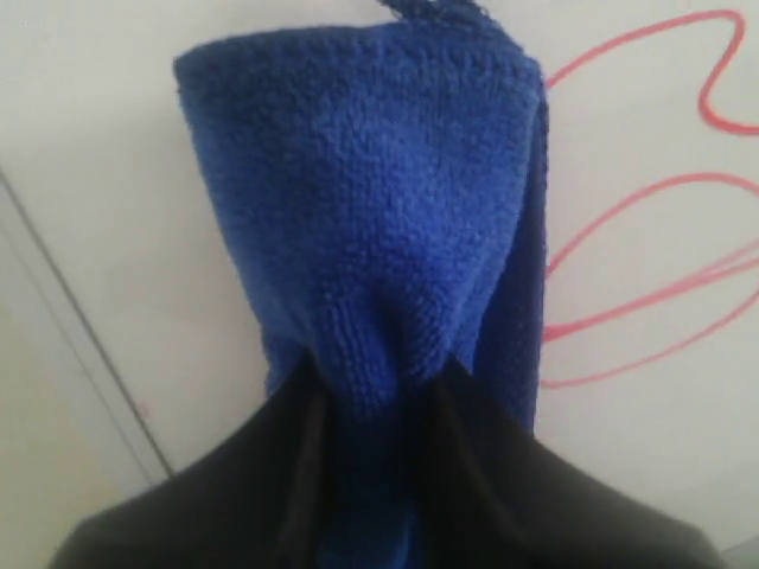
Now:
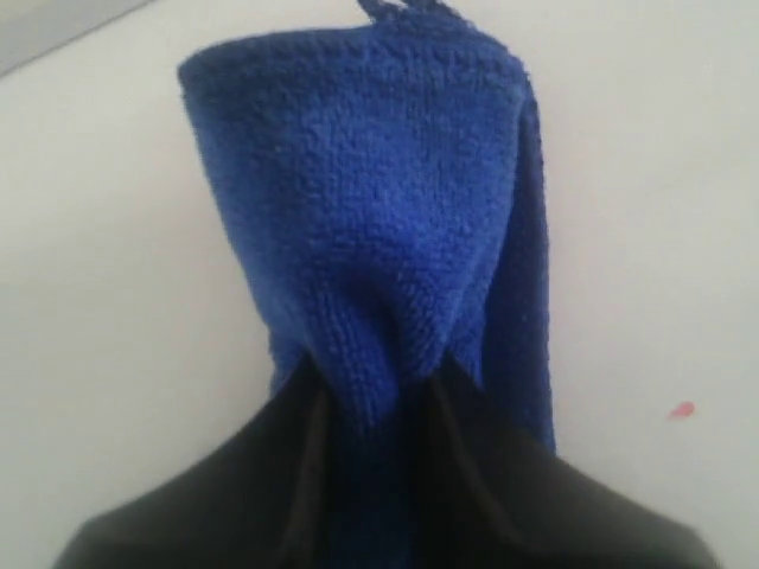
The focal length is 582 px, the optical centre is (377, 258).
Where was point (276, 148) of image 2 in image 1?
moved
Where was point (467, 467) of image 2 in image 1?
on the gripper
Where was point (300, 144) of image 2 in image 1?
moved
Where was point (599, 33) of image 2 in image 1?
out of view
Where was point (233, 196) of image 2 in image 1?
moved
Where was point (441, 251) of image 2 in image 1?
moved
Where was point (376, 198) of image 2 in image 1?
moved
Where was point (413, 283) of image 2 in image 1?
moved
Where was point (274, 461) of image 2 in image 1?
on the gripper
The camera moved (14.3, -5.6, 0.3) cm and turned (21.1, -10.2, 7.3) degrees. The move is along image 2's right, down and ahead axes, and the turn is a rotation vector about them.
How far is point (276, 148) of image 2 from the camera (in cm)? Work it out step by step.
In image 1: it moved, so can't triangulate
Depth: about 10.2 cm
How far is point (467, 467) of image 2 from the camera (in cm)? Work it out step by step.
In image 1: it moves with the camera, so can't triangulate
Depth: about 7.2 cm
